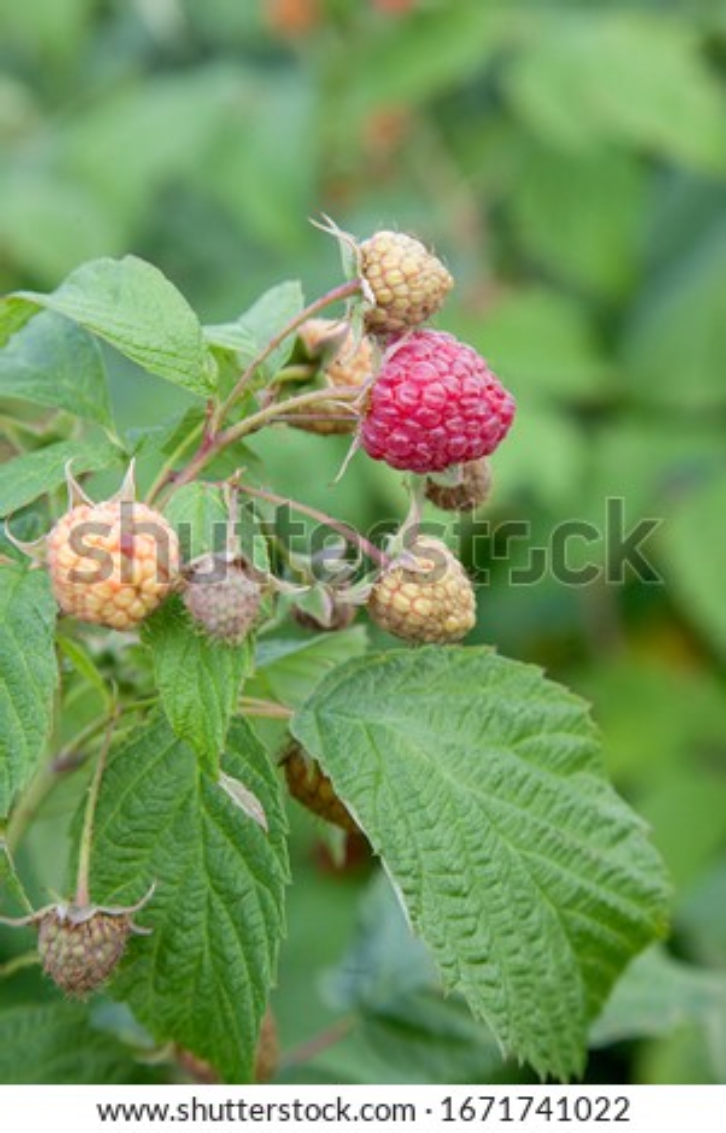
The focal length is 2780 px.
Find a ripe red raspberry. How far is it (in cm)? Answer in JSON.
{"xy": [435, 406], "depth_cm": 35.6}
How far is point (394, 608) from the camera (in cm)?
36.5
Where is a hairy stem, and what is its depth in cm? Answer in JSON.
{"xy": [249, 427], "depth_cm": 36.9}
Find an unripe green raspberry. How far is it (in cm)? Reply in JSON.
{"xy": [336, 374], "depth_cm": 38.7}
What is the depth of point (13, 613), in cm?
36.0
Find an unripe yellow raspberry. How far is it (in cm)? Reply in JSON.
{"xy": [112, 562], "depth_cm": 34.9}
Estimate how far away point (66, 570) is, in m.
0.35
